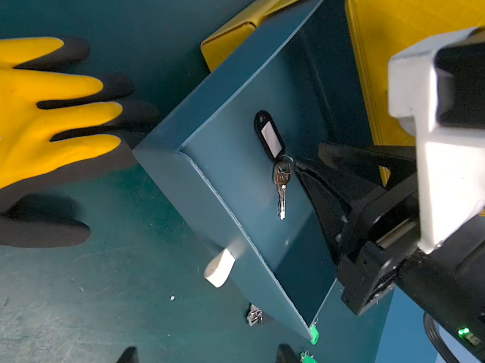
Q1. How much space is there between your fingertips and the silver key?
A1. 0.182 m

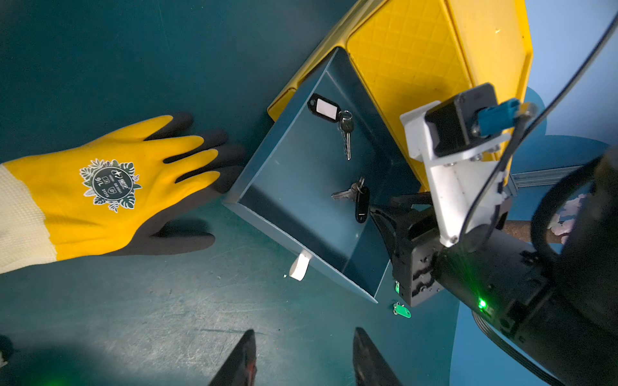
Q2. How much space is there between your fingertips and the yellow box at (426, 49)?
A2. 0.188 m

